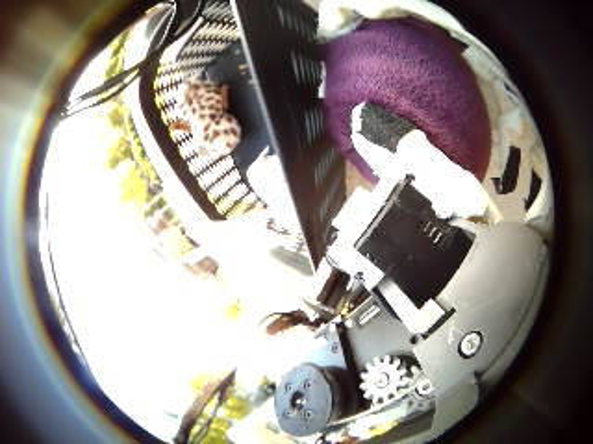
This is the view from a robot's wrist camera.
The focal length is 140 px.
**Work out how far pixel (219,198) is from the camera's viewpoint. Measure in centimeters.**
31.9 cm

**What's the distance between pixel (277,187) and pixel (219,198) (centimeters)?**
19.3 cm

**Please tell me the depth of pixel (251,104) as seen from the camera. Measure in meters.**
0.185 m

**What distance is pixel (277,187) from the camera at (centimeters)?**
21.0 cm

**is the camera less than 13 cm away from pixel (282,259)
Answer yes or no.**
no

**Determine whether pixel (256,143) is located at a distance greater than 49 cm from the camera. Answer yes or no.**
no

